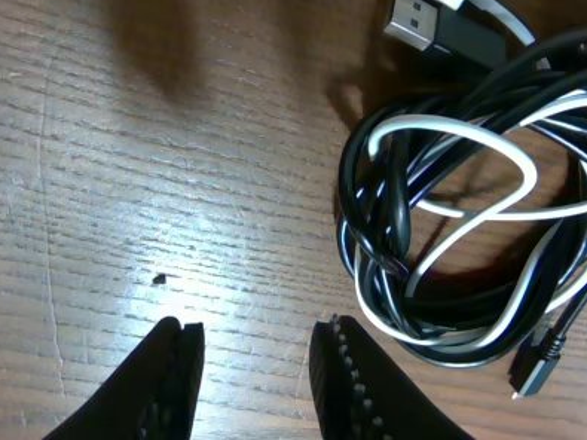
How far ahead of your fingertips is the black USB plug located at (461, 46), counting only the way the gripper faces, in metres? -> Approximately 0.053 m
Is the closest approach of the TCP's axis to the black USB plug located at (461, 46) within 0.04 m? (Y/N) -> N
